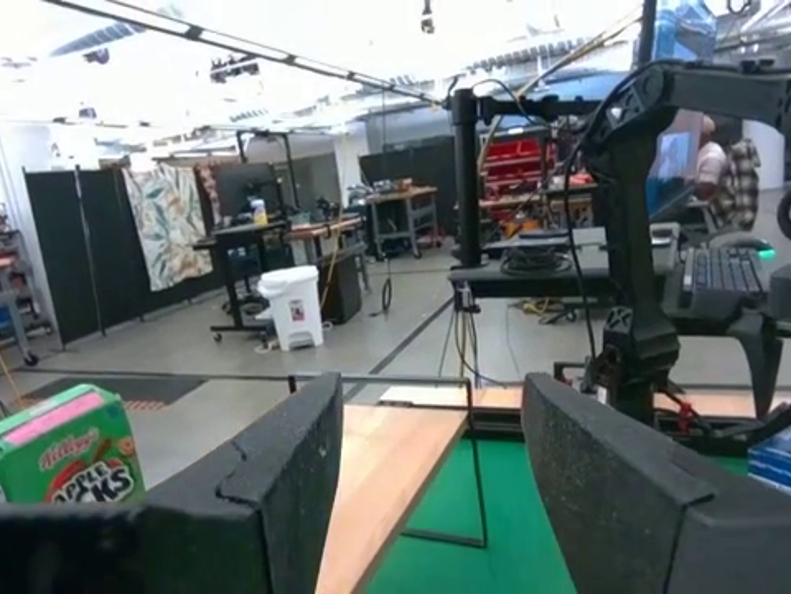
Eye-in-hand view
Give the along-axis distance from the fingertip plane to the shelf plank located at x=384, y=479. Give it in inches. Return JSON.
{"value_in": 9.6}
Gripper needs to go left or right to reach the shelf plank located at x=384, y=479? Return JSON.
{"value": "left"}
